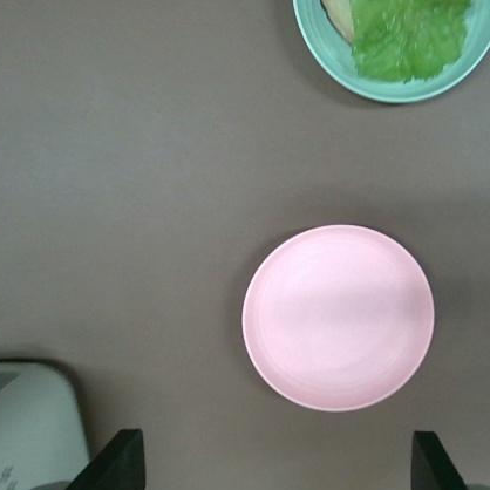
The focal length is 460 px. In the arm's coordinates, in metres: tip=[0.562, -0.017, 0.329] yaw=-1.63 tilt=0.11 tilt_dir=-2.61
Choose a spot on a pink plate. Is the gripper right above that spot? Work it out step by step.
Pink plate: at (340, 313)
Spot straight below the gripper: (277, 291)
Gap right in the picture ≈ 0.067 m
Gap up in the picture ≈ -0.027 m
Picture right, in the arm's axes = (cos(yaw), sin(yaw)) = (cos(-1.63), sin(-1.63)) = (-0.059, -0.998)
Picture up, in the arm's axes = (-sin(yaw), cos(yaw)) = (0.998, -0.059)
Move = gap right × picture right + gap up × picture up = 0.067 × (-0.059, -0.998) + (-0.027) × (0.998, -0.059) = (-0.031, -0.065) m
New position = tip + move = (0.562, -0.017) + (-0.031, -0.065) = (0.531, -0.082) m
Length of the move = √((-0.031)² + (-0.065)²) = 0.072 m
Lined up (within 0.02 m)? 0.072 ≥ 0.02, so no
